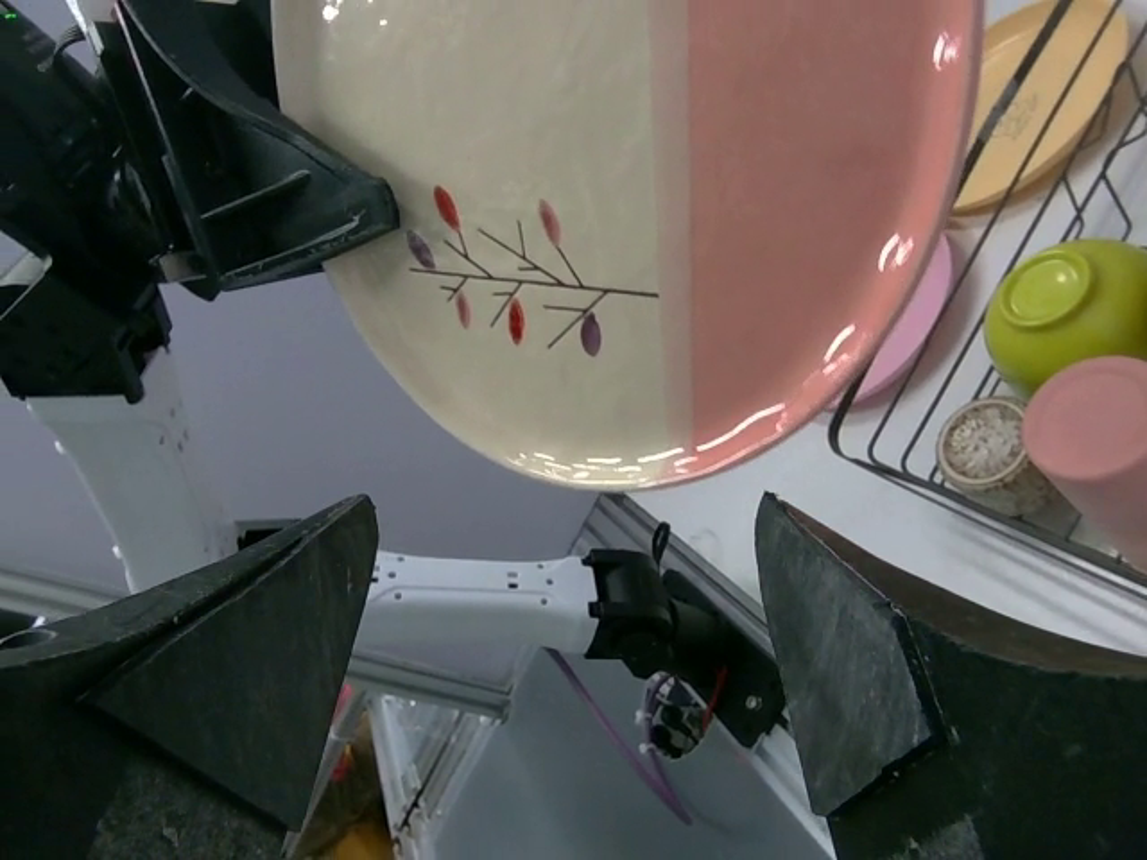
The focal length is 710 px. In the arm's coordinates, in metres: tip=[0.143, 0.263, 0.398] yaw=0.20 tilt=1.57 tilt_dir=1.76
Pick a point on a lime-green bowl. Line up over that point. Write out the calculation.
Lime-green bowl: at (1069, 305)
Spot straight below the gripper: right of the picture
Offset right in the picture ≈ 0.055 m, after correcting for the viewing angle (in raw pixels, the point is left of the landing spot)
Offset up in the picture ≈ 0.236 m
Picture right, in the arm's axes = (cos(yaw), sin(yaw)) = (cos(0.20), sin(0.20)) = (0.980, 0.199)
Picture up, in the arm's axes = (-sin(yaw), cos(yaw)) = (-0.199, 0.980)
Move = offset right * picture right + offset up * picture up = 0.055 * (0.980, 0.199) + 0.236 * (-0.199, 0.980) = (0.007, 0.242) m
New position = tip + move = (0.143, 0.263) + (0.007, 0.242) = (0.150, 0.505) m
Length of the move = sqrt(0.007^2 + 0.242^2) = 0.242 m
Lined up before moving (within 0.02 m)? 0.242 >= 0.02, so no
